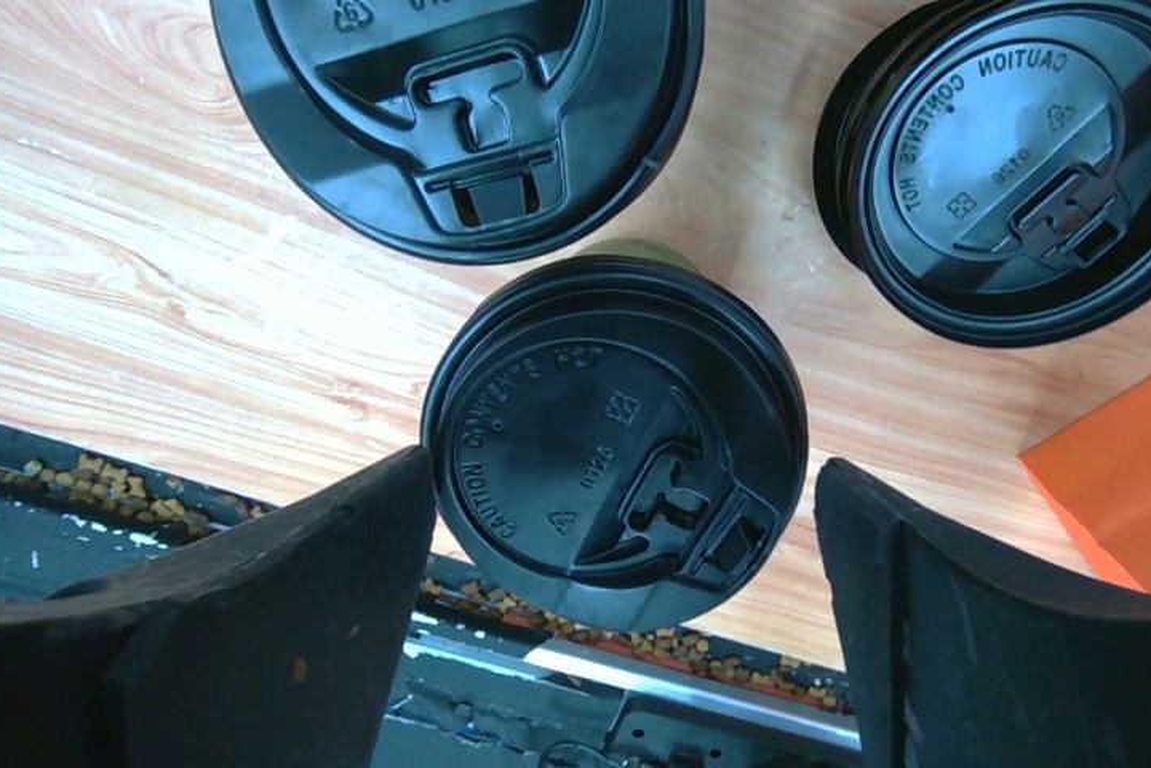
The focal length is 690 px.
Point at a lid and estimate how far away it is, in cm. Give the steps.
Location: (470, 124)
Edges: (258, 132), (680, 132)
Size in the image = 680 - 258 = 422 px
Real size ~ 7.4 cm
Depth = focal length * real size / size in the image = 690 * 7.4 / 422 = 12.1 cm
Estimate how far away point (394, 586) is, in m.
0.125
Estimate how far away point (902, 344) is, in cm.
26.3
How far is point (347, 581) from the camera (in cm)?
10.7
